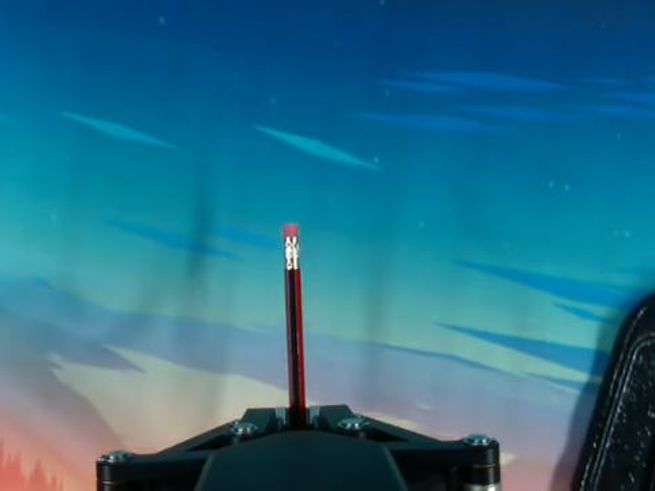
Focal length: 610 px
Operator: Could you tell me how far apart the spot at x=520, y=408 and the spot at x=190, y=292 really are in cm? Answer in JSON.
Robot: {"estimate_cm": 18.8}
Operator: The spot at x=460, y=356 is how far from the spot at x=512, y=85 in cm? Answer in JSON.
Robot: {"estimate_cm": 14.7}
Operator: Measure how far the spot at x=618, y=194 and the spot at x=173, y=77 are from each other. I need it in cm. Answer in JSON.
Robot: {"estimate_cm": 24.3}
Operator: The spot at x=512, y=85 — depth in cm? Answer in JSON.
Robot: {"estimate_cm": 33.2}
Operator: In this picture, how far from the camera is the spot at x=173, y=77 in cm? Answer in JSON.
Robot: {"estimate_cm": 31.0}
